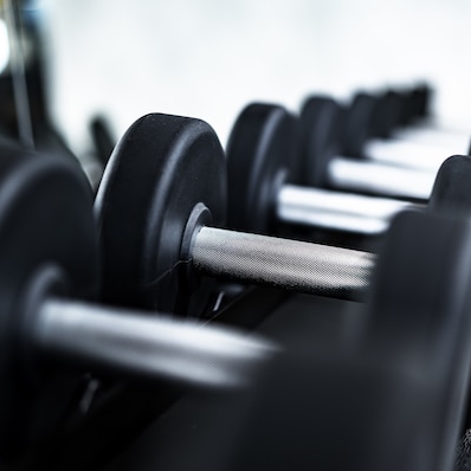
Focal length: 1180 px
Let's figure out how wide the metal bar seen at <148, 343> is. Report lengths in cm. 3.3 cm
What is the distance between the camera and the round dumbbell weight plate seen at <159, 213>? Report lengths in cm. 76.7 cm
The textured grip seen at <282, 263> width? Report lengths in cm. 3.2 cm
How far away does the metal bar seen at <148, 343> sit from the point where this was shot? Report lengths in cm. 65.7 cm
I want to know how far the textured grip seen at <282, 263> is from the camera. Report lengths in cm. 78.6 cm
